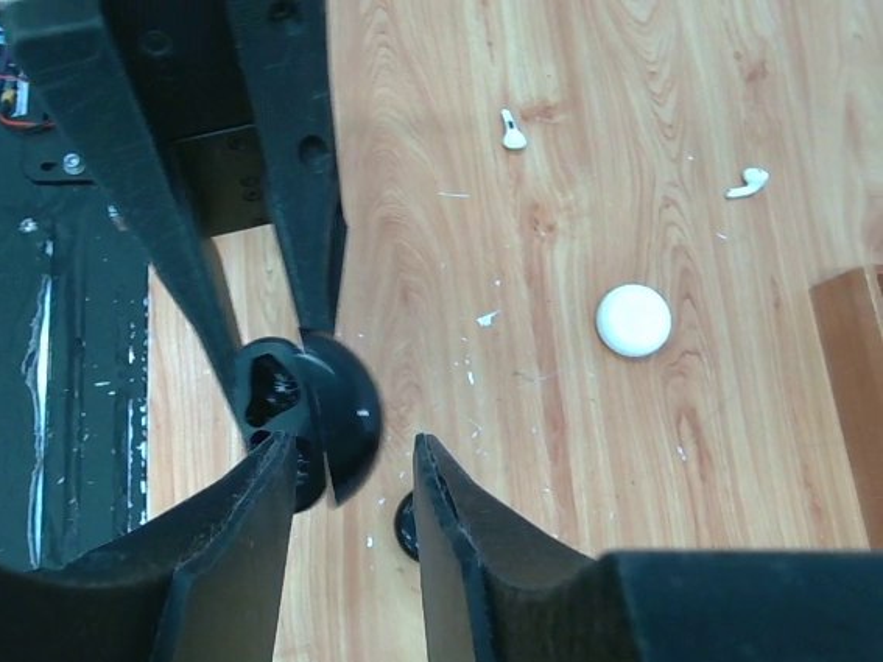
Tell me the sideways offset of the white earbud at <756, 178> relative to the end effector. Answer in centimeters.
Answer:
28.7 cm right.
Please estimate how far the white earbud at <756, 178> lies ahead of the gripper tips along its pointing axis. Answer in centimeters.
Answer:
About 31.8 cm.
